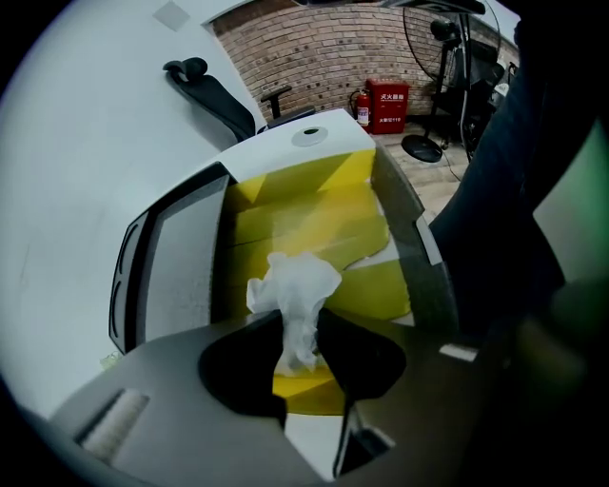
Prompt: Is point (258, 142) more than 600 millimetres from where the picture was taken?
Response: no

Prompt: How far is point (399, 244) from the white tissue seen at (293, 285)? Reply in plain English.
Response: The direct distance between point (399, 244) and the white tissue seen at (293, 285) works out to 101 millimetres.

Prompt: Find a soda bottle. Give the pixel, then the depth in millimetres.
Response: I can't tell, because I don't see any soda bottle.

